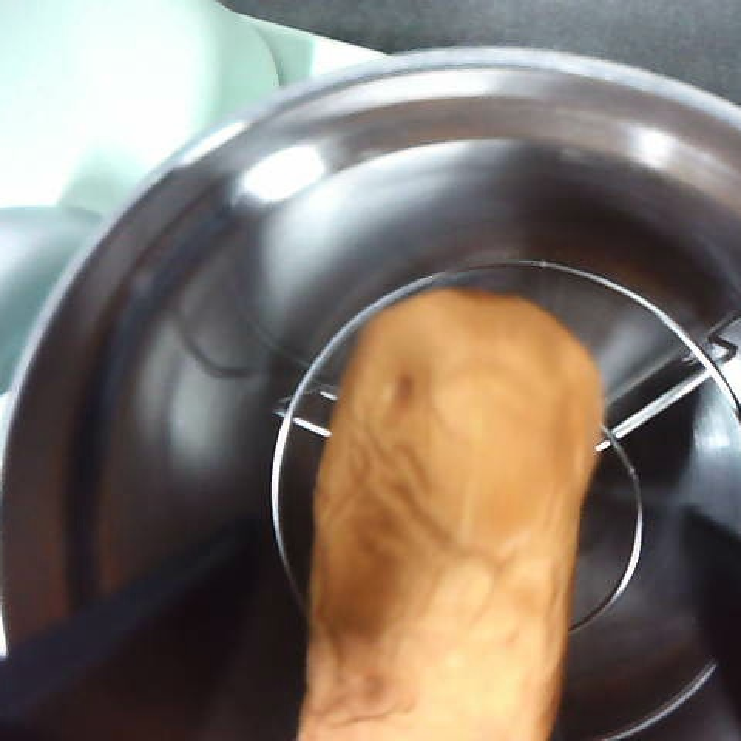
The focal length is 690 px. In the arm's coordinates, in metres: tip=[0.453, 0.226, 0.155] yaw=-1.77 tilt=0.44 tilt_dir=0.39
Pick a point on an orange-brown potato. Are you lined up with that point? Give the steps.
Orange-brown potato: pixel (450, 508)
Spot straight below the gripper: (474, 535)
Error right in the image: about 0.000 m
Error up in the image: about 0.008 m
Image right, in the arm's axes = (cos(yaw), sin(yaw)) = (cos(-1.77), sin(-1.77)) = (-0.198, -0.980)
Image up, in the arm's axes = (-sin(yaw), cos(yaw)) = (0.980, -0.198)
Move = error right * image right + error up * image up = 0.000 * (-0.198, -0.980) + 0.008 * (0.980, -0.198) = (0.008, -0.002) m
Target = tip + move = (0.453, 0.226) + (0.008, -0.002) = (0.461, 0.224) m
Distance to move = sqrt(0.008^2 + (-0.002)^2) = 0.008 m
Lined up (within 0.02 m)? 0.008 < 0.02, so yes
